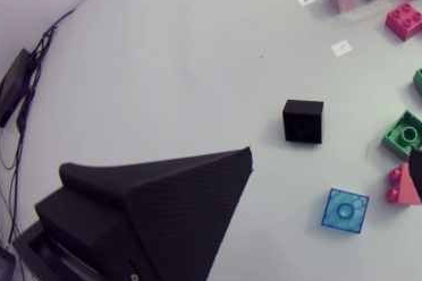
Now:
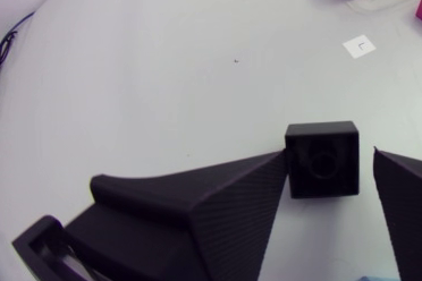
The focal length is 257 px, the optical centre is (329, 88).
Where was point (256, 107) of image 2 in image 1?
[274, 86]
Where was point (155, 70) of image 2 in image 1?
[206, 62]
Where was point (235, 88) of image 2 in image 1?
[261, 75]
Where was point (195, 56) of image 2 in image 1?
[234, 53]
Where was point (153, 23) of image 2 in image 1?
[200, 27]
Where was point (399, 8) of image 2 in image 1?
[375, 18]
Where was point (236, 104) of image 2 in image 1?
[262, 84]
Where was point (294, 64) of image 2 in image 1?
[298, 59]
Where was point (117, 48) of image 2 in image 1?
[172, 45]
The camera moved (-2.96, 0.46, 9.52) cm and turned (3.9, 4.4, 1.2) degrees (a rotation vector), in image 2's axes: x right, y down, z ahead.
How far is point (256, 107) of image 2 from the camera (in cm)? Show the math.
In image 1: (274, 86)
Lens distortion: small
Without the rotation = (274, 86) rotated by (-3.9, -4.4, -1.2) degrees = (253, 105)
Parallax in x = 253 - 256 = -3 px, too small to triangulate
Estimated depth ~ 15.0 cm
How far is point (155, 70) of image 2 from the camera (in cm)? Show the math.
In image 1: (206, 62)
Lens distortion: too large to triangulate
Estimated depth ~ 16.2 cm
